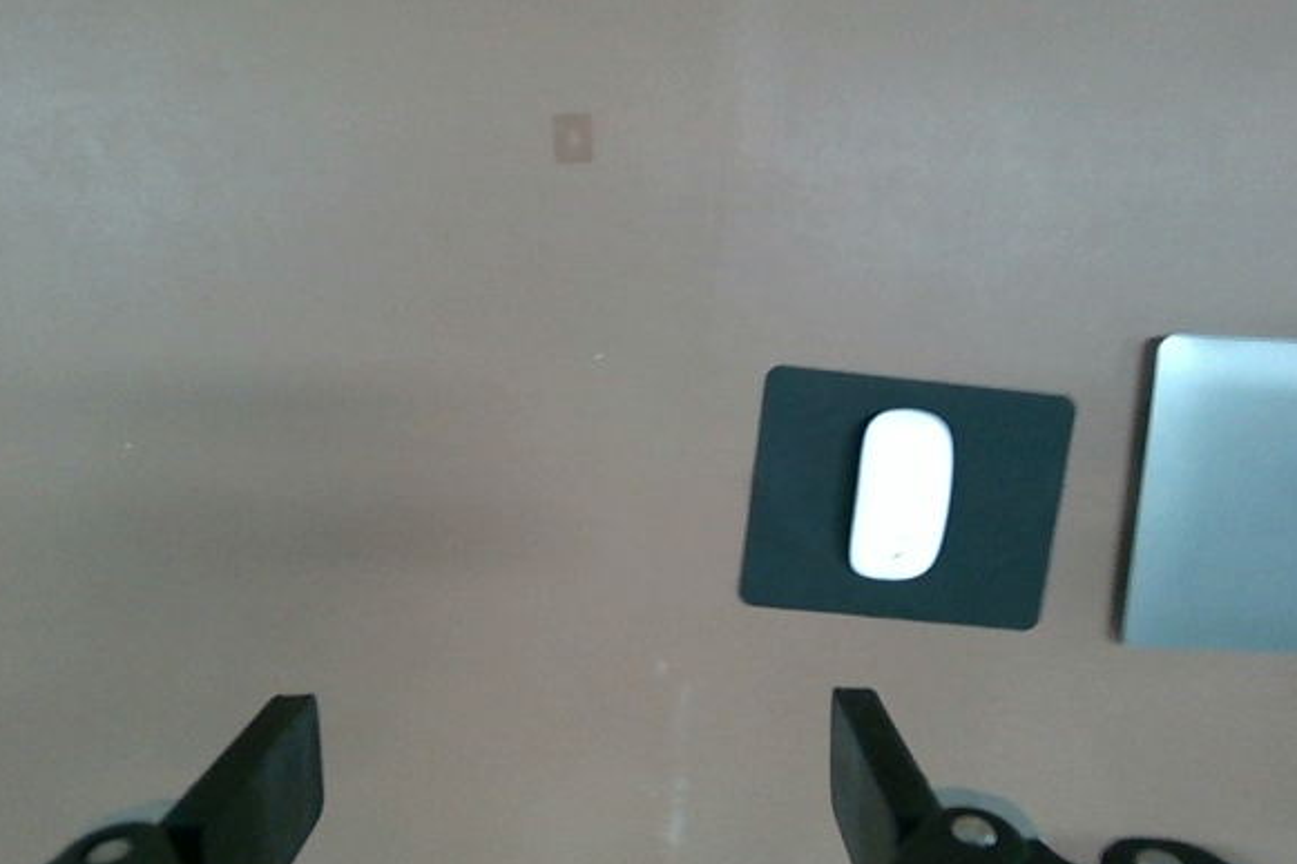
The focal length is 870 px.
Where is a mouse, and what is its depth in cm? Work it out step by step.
Pixel: (907, 443)
Edges: (893, 579), (913, 408)
Span in pixels = sqrt((913 - 893)^2 + (579 - 408)^2) = 172 px
Physical span: about 11.2 cm
Depth = focal length * physical span / span in pixels = 870 * 11.2 / 172 = 56.7 cm
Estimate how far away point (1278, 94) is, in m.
0.543
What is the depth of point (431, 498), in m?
0.564
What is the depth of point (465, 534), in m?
0.568
